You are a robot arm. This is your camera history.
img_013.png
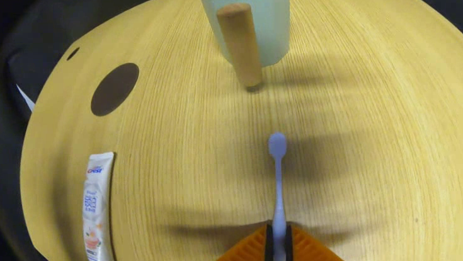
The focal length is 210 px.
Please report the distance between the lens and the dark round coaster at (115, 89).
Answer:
around 25 cm
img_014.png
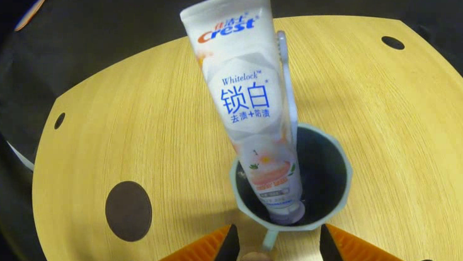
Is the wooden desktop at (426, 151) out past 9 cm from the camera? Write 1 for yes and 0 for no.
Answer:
1
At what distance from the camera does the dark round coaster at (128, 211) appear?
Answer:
around 22 cm
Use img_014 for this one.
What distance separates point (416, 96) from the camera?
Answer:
around 21 cm
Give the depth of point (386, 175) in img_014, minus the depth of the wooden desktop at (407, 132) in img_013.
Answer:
4 cm
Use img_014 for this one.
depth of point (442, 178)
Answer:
around 14 cm
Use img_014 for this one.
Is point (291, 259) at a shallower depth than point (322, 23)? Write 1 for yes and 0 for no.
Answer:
1
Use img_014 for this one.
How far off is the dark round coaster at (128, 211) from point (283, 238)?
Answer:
around 20 cm
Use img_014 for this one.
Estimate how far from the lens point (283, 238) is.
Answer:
around 17 cm
